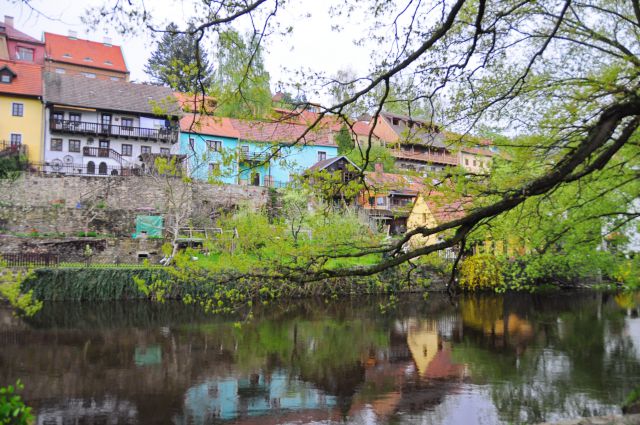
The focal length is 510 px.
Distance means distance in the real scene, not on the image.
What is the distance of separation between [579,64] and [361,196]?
13.9 ft

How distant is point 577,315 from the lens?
21312 mm

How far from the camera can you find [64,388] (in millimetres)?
10617

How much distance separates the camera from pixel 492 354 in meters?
14.4

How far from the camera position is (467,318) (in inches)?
809

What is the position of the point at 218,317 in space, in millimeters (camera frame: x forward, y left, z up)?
(19531, 3913, -4048)

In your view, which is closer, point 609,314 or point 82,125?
point 609,314

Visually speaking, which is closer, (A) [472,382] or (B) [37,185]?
(A) [472,382]

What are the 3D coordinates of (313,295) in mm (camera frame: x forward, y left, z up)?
(25125, 322, -4116)

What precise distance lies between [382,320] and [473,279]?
395 inches

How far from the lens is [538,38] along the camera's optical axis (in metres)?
7.41

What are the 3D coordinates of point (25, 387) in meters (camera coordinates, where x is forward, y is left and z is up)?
(10.43, 6.06, -3.60)

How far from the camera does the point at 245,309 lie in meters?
21.9

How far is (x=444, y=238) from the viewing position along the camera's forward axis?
19.6 feet

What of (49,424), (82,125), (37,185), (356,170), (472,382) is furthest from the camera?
(82,125)

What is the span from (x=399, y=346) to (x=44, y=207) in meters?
20.4

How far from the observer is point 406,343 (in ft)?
51.8

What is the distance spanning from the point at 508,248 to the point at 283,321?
8485 mm

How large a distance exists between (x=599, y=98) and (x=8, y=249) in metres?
24.1

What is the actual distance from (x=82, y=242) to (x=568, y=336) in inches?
834

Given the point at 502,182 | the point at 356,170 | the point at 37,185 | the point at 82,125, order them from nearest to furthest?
the point at 356,170, the point at 502,182, the point at 37,185, the point at 82,125

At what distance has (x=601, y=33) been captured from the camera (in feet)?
26.2

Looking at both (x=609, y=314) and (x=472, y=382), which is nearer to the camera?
(x=472, y=382)
